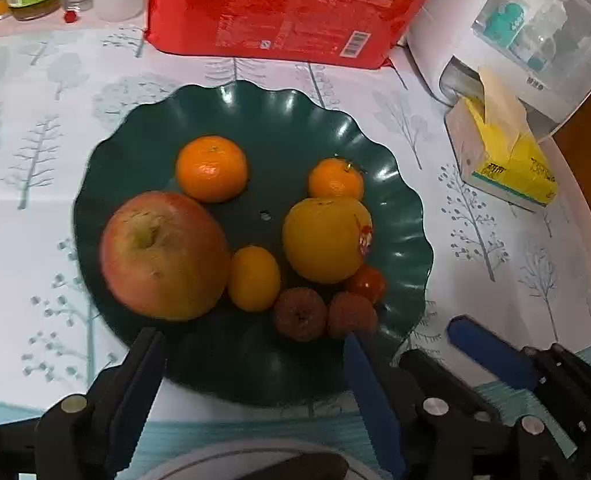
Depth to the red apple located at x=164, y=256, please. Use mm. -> The red apple located at x=164, y=256 sits about 150 millimetres away.
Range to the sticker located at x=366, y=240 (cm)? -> Roughly 20.3 centimetres.
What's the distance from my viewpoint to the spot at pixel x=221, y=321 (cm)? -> The camera is 20.2 centimetres from the spot at pixel x=221, y=321.
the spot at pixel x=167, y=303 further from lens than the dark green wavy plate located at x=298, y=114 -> no
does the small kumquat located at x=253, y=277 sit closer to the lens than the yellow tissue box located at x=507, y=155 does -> yes
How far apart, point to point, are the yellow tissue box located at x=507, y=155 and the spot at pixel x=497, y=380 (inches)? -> Estimated: 8.6 inches.
